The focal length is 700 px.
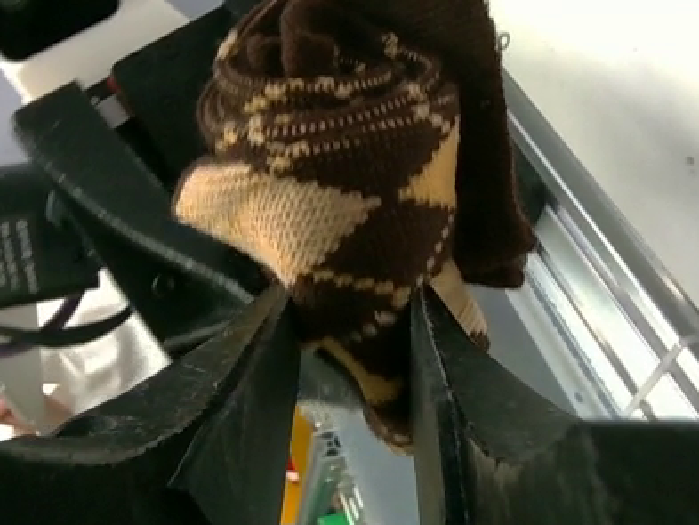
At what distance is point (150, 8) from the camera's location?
0.749 feet

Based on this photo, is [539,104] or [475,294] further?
[475,294]

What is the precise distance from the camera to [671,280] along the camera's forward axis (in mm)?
297

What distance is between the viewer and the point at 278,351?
0.349 ft

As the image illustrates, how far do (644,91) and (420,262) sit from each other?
0.214 meters

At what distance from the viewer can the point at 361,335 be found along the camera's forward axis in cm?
13.2

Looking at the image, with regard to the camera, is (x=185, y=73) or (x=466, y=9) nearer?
(x=466, y=9)

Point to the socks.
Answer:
[347,168]

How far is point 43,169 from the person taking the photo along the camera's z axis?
185mm

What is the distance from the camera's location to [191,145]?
20.6 cm

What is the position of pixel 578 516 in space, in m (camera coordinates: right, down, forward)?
(0.010, 0.011, 0.032)

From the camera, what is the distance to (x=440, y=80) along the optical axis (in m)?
0.128

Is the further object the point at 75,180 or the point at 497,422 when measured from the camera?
the point at 75,180

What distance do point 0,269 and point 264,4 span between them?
0.562 feet

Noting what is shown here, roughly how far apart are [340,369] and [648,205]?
21.3cm

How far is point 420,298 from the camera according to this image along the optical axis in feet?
0.424

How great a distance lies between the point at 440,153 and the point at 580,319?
0.841ft

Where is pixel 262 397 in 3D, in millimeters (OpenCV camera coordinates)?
(-11, 18, 94)
